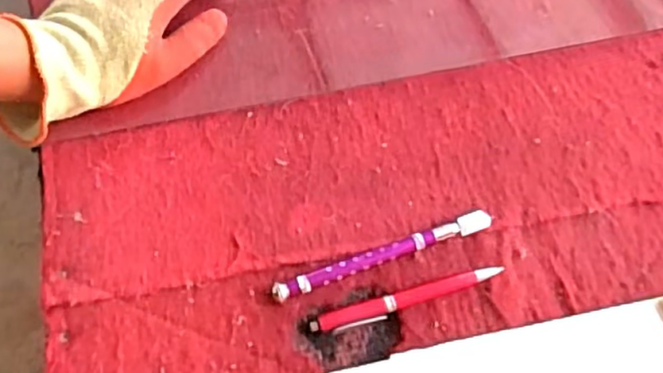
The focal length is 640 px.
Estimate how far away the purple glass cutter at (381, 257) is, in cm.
45.7
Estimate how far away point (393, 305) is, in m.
0.442
